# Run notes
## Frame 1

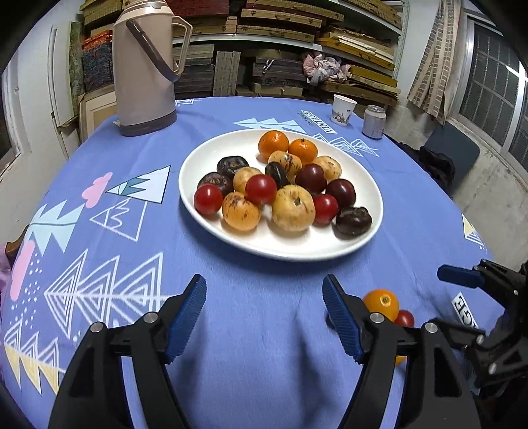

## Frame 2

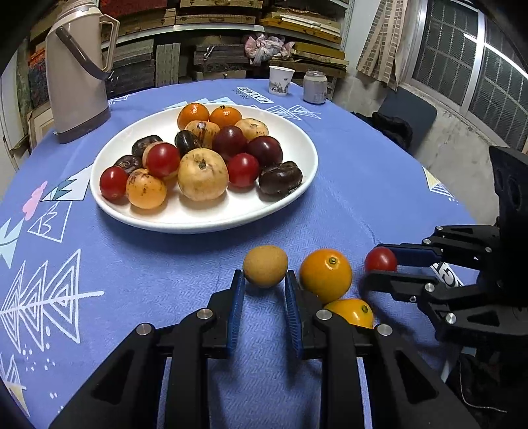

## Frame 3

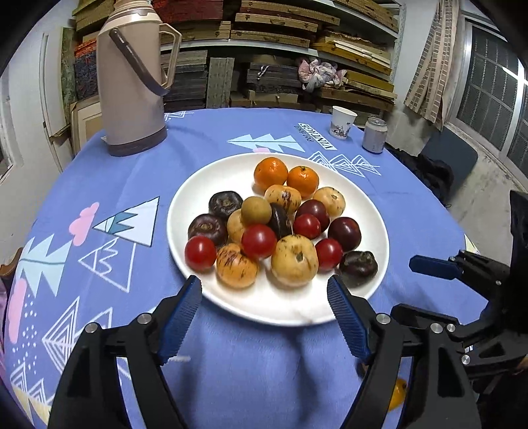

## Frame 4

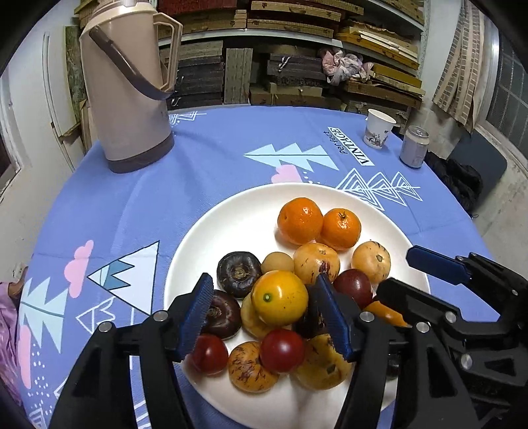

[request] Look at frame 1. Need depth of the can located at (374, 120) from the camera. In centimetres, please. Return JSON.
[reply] {"estimate_cm": 45.2}
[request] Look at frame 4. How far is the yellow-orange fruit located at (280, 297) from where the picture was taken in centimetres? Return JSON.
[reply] {"estimate_cm": 11.8}
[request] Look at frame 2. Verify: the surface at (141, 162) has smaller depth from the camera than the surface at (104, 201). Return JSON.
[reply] {"estimate": false}
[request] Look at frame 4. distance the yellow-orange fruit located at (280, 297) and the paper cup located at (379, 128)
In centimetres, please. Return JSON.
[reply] {"estimate_cm": 45.0}
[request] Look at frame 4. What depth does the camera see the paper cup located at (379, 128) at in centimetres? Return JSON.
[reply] {"estimate_cm": 37.7}
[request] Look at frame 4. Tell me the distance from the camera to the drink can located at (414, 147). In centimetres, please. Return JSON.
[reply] {"estimate_cm": 34.2}
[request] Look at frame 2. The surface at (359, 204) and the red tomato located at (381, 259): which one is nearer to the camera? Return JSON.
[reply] {"estimate": "red tomato located at (381, 259)"}
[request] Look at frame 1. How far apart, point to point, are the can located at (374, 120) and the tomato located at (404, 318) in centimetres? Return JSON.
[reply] {"estimate_cm": 52.1}
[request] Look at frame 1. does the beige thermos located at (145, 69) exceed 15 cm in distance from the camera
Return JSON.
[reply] {"estimate": true}
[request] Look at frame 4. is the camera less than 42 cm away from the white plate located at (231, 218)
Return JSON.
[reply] {"estimate": true}
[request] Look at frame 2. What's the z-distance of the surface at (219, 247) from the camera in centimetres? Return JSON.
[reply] {"estimate_cm": 15.9}
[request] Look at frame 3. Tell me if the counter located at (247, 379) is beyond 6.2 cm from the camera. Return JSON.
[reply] {"estimate": true}
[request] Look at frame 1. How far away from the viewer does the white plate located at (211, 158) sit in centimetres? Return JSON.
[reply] {"estimate_cm": 27.6}
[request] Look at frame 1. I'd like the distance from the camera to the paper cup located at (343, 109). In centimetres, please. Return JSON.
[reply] {"estimate_cm": 48.7}
